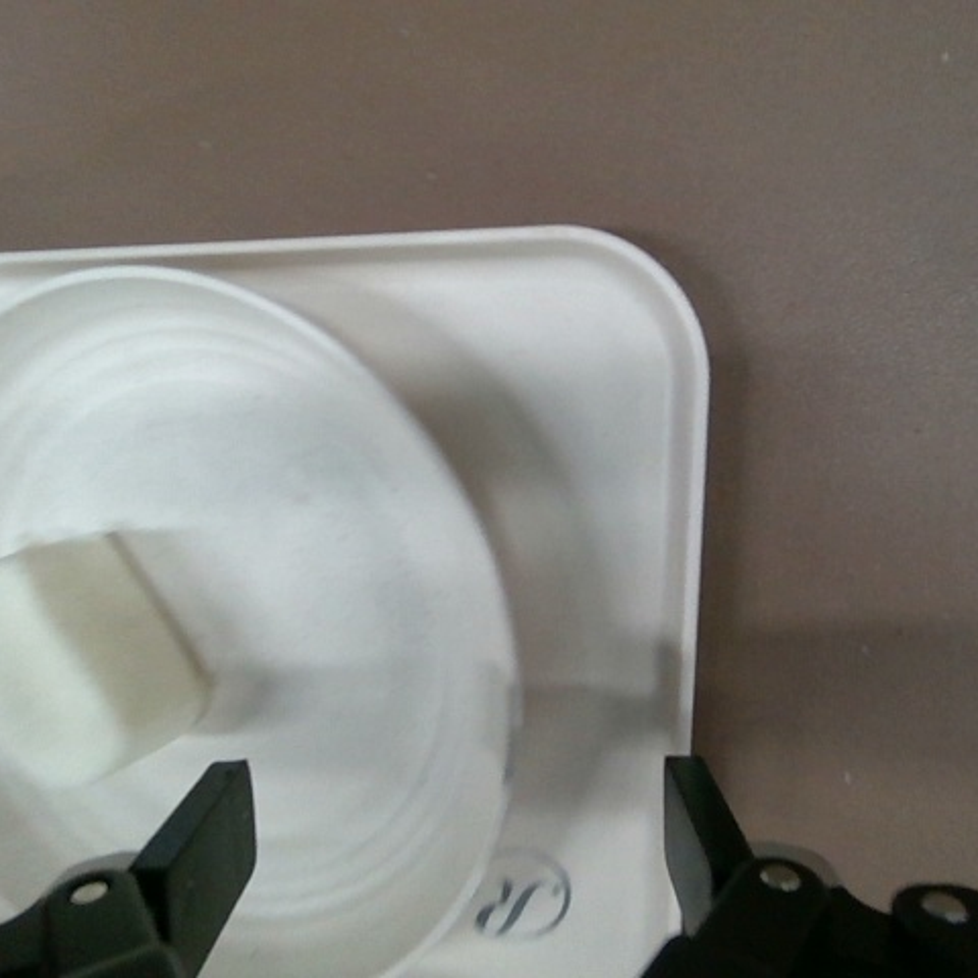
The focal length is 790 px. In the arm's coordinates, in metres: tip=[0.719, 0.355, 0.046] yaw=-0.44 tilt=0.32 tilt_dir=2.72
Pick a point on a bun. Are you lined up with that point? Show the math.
Bun: pixel (70, 675)
Spot straight below the gripper: (509, 715)
Offset right in the picture ≈ -0.102 m
Offset up in the picture ≈ 0.012 m
Picture right, in the arm's axes = (cos(yaw), sin(yaw)) = (cos(-0.44), sin(-0.44)) = (0.905, -0.426)
Picture up, in the arm's axes = (-sin(yaw), cos(yaw)) = (0.426, 0.905)
Move = offset right × picture right + offset up × picture up = -0.102 × (0.905, -0.426) + 0.012 × (0.426, 0.905) = (-0.087, 0.054) m
New position = tip + move = (0.719, 0.355) + (-0.087, 0.054) = (0.632, 0.409) m
Distance to move = √((-0.087)² + 0.054²) = 0.102 m
Lined up (within 0.02 m)? 0.102 ≥ 0.02, so no
